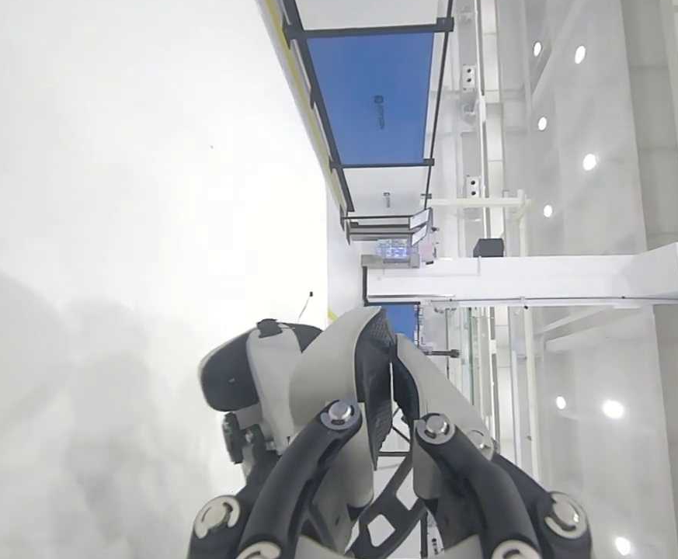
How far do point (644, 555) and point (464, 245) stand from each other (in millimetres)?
3972

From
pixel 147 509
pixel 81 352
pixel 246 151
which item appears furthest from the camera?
pixel 246 151

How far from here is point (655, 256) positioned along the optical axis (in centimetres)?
303.9

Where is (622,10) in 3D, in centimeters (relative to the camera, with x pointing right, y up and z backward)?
(310.7, 290.1, -379.7)

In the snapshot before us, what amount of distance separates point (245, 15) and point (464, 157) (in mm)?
4679

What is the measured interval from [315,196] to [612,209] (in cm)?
419.2

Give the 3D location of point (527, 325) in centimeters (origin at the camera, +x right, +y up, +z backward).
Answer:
(247.4, -61.3, -414.6)

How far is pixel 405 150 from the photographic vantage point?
2.55 metres

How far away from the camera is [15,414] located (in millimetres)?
153

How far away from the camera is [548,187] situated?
4267 millimetres

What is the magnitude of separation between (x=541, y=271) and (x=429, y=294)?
45.37 inches

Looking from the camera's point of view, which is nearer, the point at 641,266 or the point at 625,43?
the point at 641,266

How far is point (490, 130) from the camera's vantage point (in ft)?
15.82

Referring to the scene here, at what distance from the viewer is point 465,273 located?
11.606 feet

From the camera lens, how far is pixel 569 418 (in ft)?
12.37

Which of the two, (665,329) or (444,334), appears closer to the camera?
(665,329)

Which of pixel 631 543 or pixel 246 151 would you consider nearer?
pixel 246 151

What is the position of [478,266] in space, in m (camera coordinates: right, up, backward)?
(1.498, 0.115, -3.509)

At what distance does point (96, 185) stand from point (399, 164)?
8.687 feet

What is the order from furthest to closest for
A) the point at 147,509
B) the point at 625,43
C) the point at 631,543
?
1. the point at 625,43
2. the point at 631,543
3. the point at 147,509

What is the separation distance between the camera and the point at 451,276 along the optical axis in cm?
357.2

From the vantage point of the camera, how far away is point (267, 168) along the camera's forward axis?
43.1cm

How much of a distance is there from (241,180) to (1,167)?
0.22 meters
